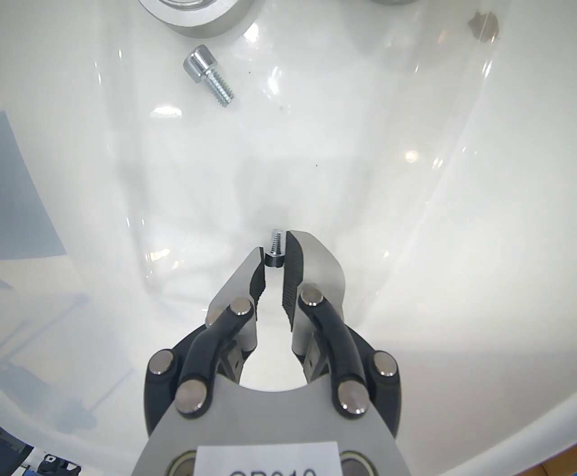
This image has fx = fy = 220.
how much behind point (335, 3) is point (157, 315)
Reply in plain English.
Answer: Point (157, 315) sits 0.098 m further back.
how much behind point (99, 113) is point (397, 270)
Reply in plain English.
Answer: Point (397, 270) sits 0.036 m further back.
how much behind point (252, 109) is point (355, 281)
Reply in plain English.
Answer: Point (355, 281) sits 0.046 m further back.
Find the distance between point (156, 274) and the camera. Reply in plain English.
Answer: Around 0.158 m.
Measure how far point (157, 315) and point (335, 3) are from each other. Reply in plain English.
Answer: I get 0.229 m.
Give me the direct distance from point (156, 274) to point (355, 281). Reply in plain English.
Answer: Best guess: 0.144 m.
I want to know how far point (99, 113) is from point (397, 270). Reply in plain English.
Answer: That's roughly 0.198 m.
